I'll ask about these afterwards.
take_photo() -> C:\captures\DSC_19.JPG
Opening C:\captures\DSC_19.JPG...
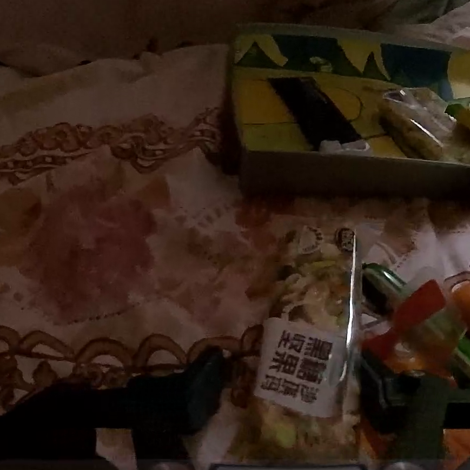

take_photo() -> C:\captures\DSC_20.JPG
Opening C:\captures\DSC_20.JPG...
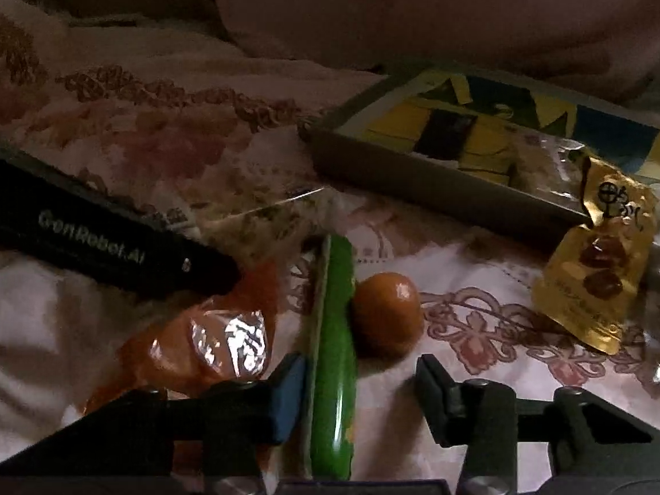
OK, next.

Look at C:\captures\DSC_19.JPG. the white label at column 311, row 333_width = 2.9 cm
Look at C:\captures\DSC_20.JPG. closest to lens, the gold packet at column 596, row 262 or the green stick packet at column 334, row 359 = The green stick packet
